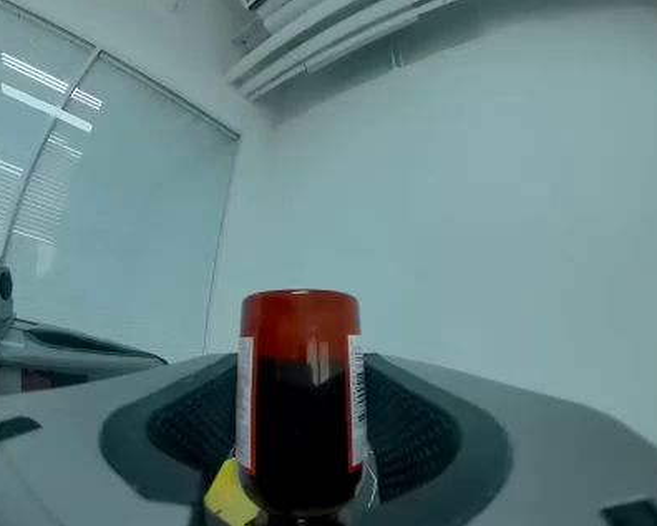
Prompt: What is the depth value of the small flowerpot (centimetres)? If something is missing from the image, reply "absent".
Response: absent

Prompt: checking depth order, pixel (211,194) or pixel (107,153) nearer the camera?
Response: pixel (107,153)

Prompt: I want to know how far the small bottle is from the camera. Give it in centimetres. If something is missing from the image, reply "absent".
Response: 8.5 cm

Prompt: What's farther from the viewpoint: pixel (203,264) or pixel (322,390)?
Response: pixel (203,264)

